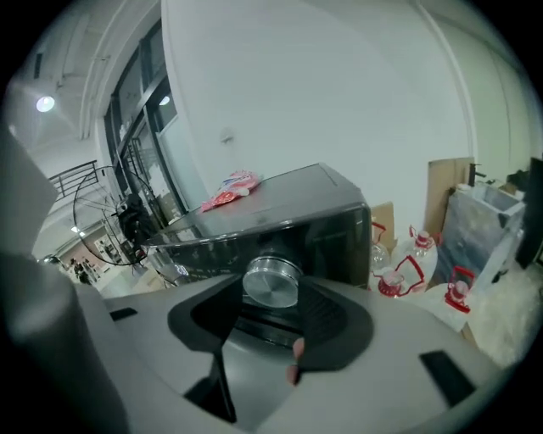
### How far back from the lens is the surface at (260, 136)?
about 74.4 centimeters

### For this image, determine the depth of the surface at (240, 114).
about 70.7 centimeters

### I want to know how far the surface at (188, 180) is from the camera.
about 148.4 centimeters

